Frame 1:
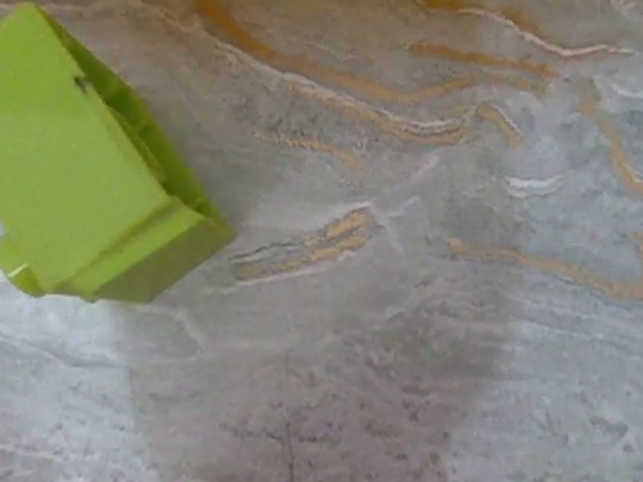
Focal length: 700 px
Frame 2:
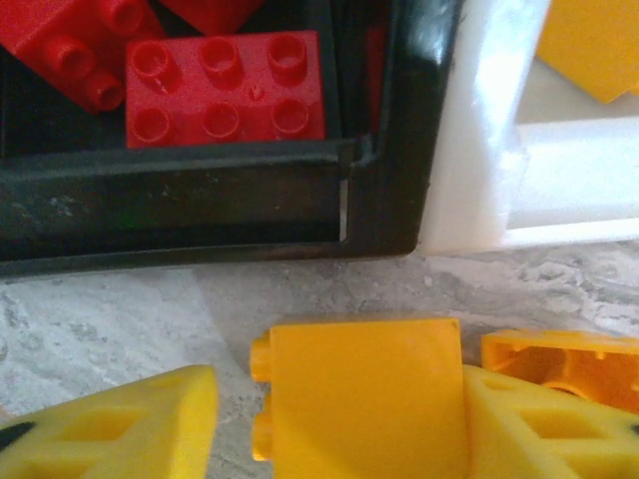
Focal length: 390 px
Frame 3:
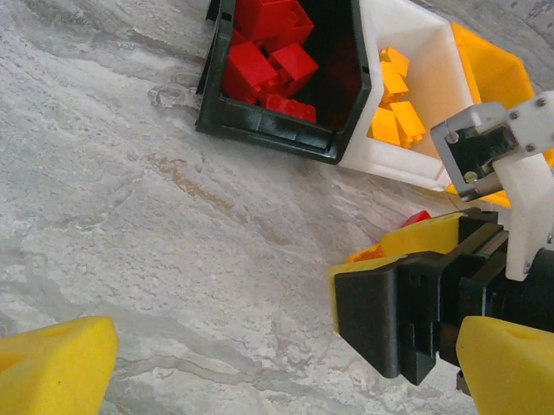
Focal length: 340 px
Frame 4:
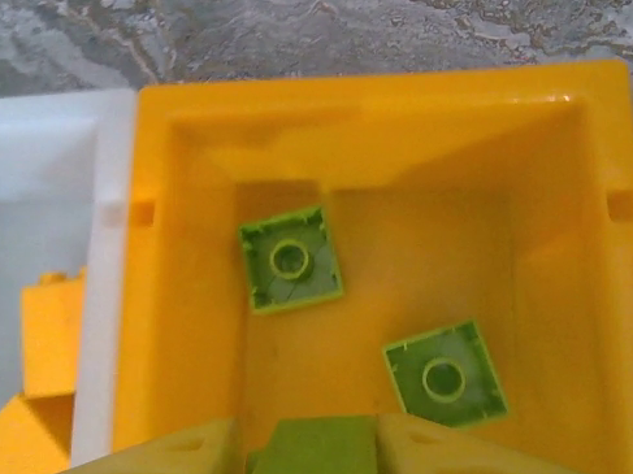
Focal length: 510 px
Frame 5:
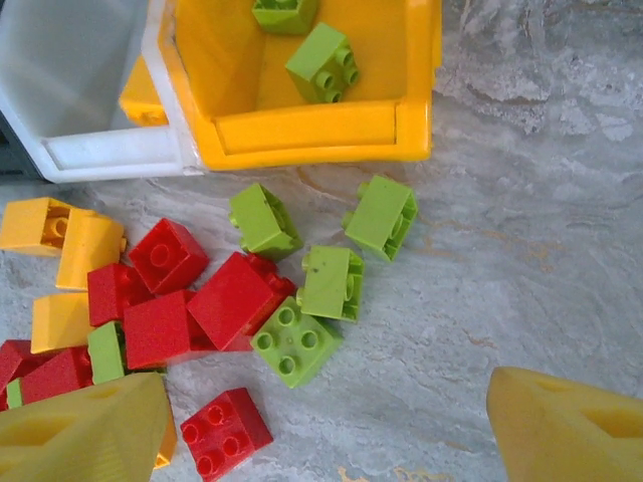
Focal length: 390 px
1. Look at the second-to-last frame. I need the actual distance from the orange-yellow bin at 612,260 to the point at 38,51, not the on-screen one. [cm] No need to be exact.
25
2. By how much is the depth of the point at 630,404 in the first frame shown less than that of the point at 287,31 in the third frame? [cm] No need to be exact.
20
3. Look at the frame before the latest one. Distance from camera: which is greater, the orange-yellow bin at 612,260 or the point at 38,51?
point at 38,51
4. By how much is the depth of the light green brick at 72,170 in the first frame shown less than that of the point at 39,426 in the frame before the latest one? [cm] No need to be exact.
8
